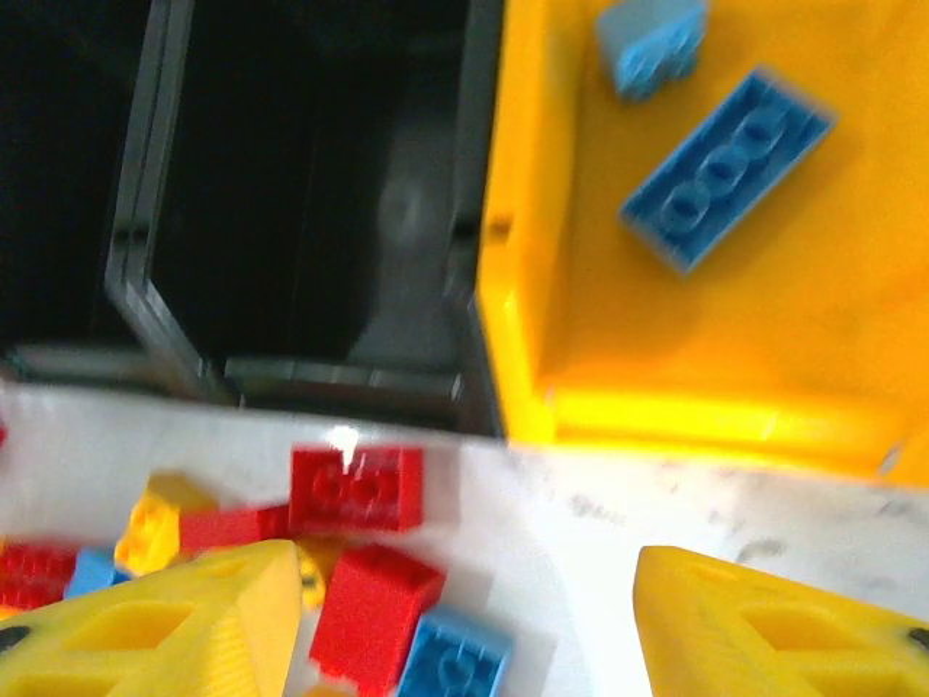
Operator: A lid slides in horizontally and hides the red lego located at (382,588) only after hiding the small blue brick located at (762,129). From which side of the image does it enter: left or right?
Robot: Right.
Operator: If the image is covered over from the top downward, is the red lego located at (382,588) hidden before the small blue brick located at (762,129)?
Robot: No.
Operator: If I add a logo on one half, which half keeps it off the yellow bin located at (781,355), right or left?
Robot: Left.
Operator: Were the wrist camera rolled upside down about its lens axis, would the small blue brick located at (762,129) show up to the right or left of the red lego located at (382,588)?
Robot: Left.
